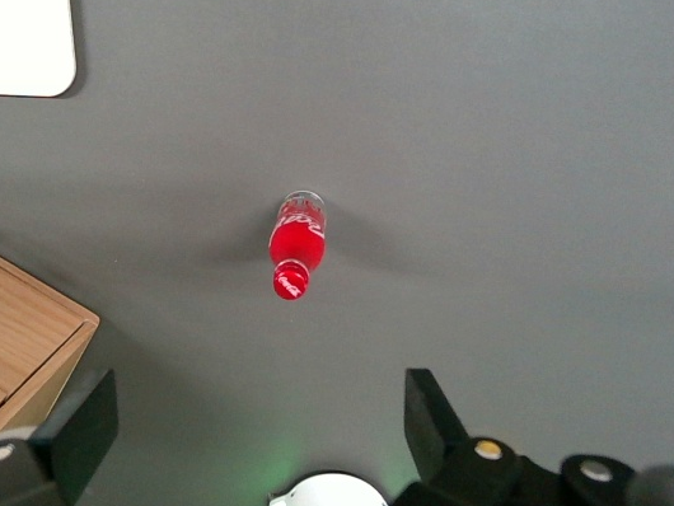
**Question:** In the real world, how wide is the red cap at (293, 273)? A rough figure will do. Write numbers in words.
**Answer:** Three centimetres

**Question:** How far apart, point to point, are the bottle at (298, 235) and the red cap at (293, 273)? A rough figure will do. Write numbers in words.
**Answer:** Six centimetres

